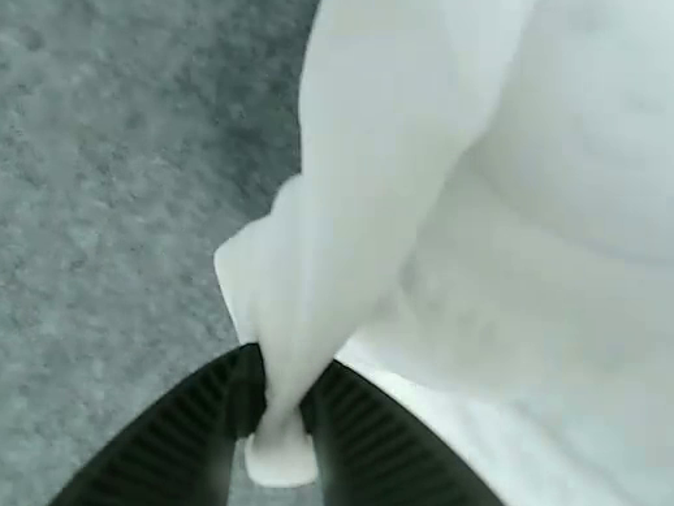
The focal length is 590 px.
The distance from the camera to point (165, 246) comes out to 0.180 m.
For point (622, 111) versus point (199, 269), closer to the camera is point (622, 111).
Going straight from point (476, 225) to point (199, 269) covers 0.084 m.
Measured from the camera, point (150, 420) is 0.100 m away.
By my estimate, point (523, 441) is 0.155 m from the camera.
Taking depth into account, point (523, 441) and point (622, 111) are 0.085 m apart.
The distance between the lens and point (476, 225) is 0.147 m.
